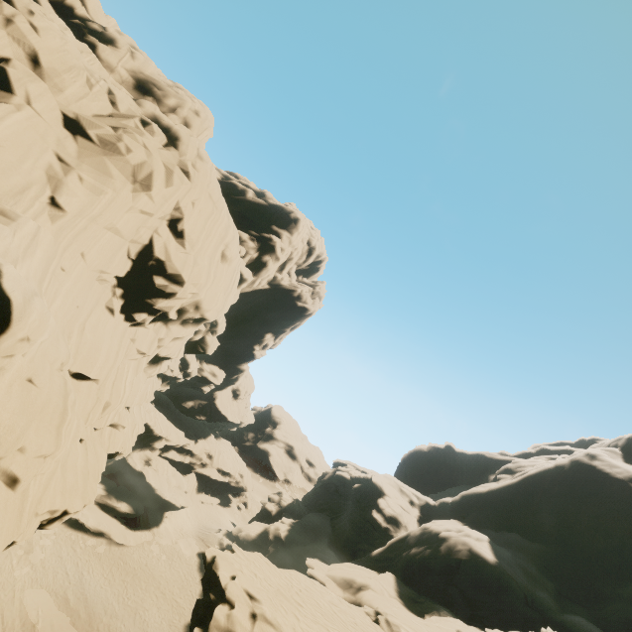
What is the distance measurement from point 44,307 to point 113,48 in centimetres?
2895

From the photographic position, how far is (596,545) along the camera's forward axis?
32.8 m

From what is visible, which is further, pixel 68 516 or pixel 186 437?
pixel 186 437

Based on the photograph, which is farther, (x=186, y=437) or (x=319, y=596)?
(x=186, y=437)

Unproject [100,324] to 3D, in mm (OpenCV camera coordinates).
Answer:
(-10887, 446, 16061)

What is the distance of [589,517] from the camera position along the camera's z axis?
3366cm

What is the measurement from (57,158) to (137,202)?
3293 mm

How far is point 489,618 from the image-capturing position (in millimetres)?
26842

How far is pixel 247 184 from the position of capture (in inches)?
1703

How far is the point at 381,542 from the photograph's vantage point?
39793 millimetres

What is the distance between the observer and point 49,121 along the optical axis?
13.8m

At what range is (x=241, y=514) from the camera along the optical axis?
205 ft

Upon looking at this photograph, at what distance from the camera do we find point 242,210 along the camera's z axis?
40.7m

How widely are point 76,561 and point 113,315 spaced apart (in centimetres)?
2732

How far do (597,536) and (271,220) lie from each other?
5096 centimetres

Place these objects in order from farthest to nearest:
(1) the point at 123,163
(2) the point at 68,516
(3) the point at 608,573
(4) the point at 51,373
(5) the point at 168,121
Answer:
(3) the point at 608,573 > (5) the point at 168,121 > (1) the point at 123,163 > (2) the point at 68,516 > (4) the point at 51,373

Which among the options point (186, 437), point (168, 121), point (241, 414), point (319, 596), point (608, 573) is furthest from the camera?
point (241, 414)

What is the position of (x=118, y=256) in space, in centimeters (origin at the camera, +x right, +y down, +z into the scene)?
(-1009, -305, 1623)

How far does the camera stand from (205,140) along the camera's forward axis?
31465 millimetres

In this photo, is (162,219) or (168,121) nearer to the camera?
(162,219)

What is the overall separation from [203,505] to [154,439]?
1826cm

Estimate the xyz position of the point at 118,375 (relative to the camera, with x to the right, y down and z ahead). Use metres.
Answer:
(-10.64, 3.20, 17.11)

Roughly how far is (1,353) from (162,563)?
37.8 metres
